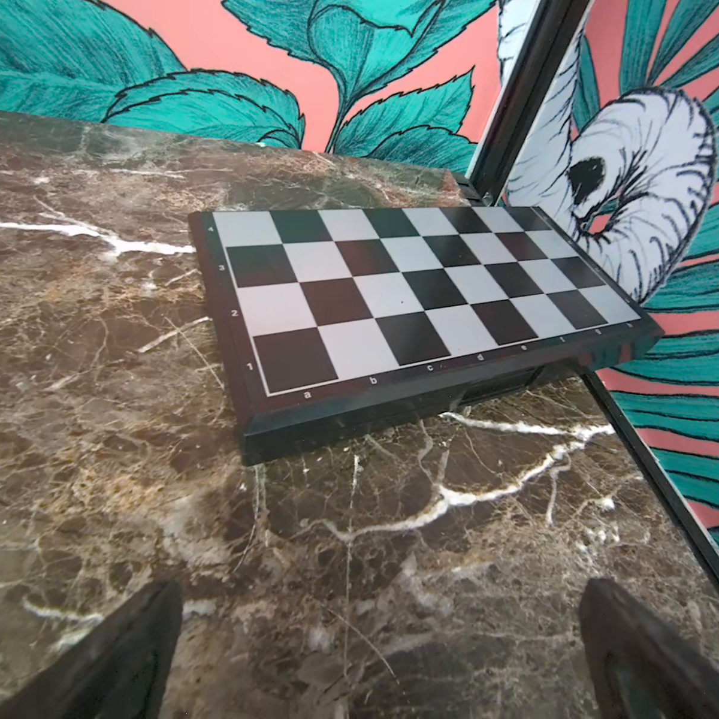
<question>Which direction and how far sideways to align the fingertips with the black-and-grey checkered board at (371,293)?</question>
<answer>Left 0.4 cm</answer>
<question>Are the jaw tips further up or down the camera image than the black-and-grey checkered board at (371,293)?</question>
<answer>Down</answer>
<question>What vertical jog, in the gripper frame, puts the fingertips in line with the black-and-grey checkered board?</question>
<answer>Up 2.2 cm</answer>
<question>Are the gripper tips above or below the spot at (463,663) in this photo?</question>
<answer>Above</answer>
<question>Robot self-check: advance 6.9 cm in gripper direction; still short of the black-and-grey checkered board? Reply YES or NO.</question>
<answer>YES</answer>
